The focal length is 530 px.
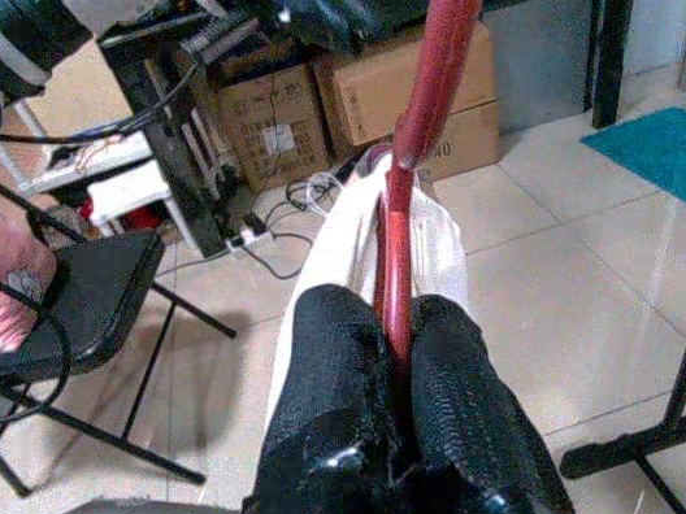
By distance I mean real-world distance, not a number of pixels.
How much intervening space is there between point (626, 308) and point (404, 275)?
1119 millimetres

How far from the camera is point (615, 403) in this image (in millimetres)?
926

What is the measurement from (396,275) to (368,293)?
0.011m

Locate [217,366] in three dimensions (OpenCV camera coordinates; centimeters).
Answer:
(-30.1, 26.1, 124.6)

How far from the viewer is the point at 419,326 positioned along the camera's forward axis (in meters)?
0.082

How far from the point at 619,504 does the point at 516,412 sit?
36.46 inches

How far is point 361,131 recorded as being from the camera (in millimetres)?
1475

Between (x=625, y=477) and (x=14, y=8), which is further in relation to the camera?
(x=625, y=477)

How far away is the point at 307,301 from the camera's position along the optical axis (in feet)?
0.284

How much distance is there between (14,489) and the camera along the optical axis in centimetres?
108.8

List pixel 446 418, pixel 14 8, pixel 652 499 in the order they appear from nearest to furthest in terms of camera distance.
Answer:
pixel 446 418 → pixel 14 8 → pixel 652 499

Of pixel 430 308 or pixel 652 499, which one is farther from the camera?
pixel 652 499

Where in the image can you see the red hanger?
[429, 90]

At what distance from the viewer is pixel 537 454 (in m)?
0.062

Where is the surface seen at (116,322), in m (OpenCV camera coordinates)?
(-0.387, 0.111, 0.888)

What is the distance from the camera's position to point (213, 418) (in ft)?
3.686

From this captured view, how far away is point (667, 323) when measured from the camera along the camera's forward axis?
1010 mm

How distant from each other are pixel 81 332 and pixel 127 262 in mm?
170
